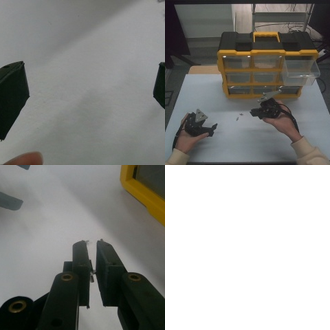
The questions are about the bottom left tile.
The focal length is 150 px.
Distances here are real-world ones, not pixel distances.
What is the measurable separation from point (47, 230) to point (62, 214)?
0.129ft

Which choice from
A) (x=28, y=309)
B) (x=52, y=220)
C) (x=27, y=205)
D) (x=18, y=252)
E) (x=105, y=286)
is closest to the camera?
(x=28, y=309)

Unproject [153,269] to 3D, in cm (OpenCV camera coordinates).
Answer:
(9.3, 3.0, 20.1)

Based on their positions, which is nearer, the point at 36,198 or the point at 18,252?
the point at 18,252

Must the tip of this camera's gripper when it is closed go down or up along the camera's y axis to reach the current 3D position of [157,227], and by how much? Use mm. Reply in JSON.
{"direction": "up", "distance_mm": 37}

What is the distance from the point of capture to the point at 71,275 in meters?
0.07

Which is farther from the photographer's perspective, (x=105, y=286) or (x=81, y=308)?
(x=81, y=308)

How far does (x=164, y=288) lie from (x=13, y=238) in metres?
0.24

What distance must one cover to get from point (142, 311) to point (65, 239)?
19.8cm

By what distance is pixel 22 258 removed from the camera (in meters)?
0.23

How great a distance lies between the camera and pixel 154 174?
0.705ft

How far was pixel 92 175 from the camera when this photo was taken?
1.008ft

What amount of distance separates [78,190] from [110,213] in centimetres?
8.4

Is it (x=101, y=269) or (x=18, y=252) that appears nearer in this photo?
(x=101, y=269)

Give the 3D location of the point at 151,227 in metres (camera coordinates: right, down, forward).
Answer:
(0.106, -0.030, 0.232)

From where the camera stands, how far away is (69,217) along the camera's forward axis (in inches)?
10.30

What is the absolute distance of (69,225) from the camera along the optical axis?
10.01 inches

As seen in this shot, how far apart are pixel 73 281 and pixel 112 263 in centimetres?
2.4

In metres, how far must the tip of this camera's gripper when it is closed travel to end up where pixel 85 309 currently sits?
0.10

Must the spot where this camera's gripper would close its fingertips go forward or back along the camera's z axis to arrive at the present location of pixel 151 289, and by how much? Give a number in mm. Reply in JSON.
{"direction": "back", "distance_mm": 49}

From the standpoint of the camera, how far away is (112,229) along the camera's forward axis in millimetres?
240

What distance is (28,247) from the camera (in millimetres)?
241

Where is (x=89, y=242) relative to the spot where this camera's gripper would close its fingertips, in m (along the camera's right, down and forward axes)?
(0.006, -0.013, 0.121)

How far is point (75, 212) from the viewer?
0.27 m

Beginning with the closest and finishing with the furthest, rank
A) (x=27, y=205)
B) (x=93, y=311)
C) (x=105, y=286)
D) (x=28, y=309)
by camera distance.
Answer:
(x=28, y=309) < (x=105, y=286) < (x=93, y=311) < (x=27, y=205)

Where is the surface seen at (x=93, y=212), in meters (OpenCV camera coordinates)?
(0.018, -0.060, 0.260)

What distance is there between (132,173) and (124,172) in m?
0.01
